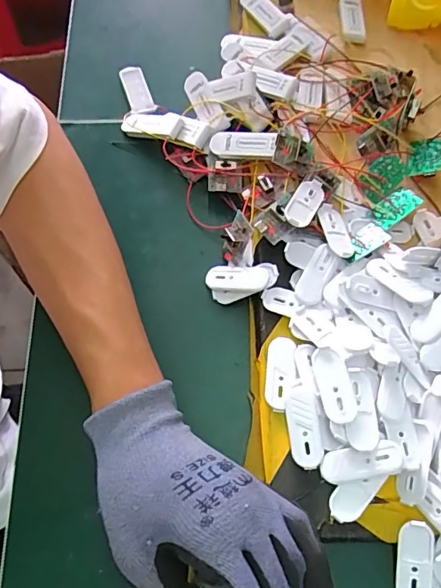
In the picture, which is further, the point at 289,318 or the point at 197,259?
the point at 197,259

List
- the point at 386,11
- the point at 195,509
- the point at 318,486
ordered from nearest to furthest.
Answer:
the point at 195,509
the point at 318,486
the point at 386,11

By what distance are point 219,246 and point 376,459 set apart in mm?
186

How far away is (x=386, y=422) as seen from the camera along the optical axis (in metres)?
0.290

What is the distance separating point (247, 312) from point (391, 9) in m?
0.300

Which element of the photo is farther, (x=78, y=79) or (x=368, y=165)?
(x=78, y=79)

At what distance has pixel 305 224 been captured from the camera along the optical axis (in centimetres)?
35.0

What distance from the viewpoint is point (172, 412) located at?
29.6 cm

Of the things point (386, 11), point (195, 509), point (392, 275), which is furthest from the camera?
point (386, 11)

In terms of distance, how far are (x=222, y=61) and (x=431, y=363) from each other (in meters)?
0.296

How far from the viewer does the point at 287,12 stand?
439 mm

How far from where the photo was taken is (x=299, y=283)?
1.138ft

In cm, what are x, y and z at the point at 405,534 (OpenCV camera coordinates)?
(10.9, 14.2, 28.3)

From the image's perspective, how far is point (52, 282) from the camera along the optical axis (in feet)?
1.023

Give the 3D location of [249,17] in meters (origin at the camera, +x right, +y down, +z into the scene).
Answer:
(0.025, -0.241, 0.448)

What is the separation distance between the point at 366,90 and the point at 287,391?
0.816 ft

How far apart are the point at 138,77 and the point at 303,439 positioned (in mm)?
336

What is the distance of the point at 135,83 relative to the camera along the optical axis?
1.446 feet

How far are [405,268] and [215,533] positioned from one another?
0.676ft

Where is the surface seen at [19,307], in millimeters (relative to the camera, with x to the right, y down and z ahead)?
(-479, 35, 1172)

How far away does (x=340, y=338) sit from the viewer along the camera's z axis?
12.44 inches

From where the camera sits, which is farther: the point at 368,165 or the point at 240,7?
the point at 240,7

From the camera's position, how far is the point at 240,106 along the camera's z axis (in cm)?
39.2
